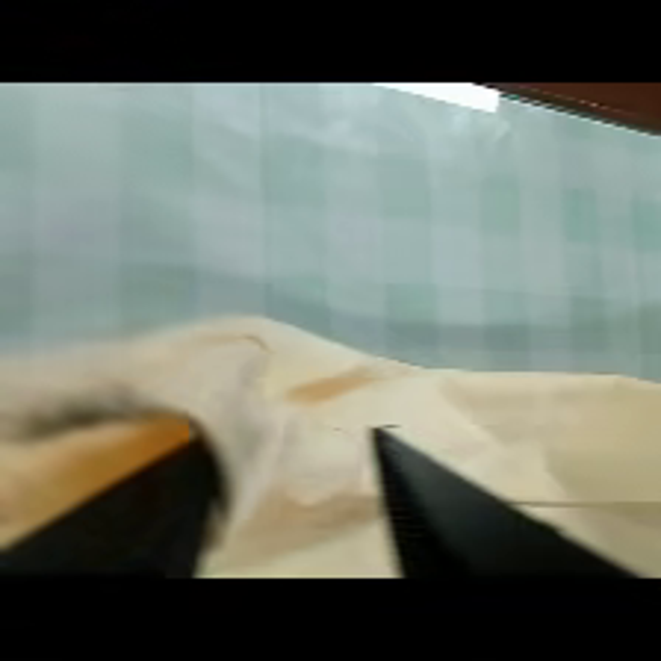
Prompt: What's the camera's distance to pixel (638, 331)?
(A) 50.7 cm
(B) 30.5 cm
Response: (A)

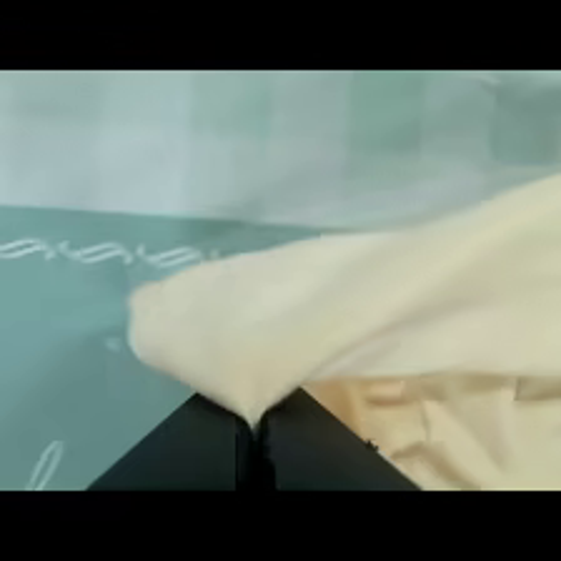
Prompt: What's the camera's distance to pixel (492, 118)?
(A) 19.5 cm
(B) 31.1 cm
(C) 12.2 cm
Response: (B)

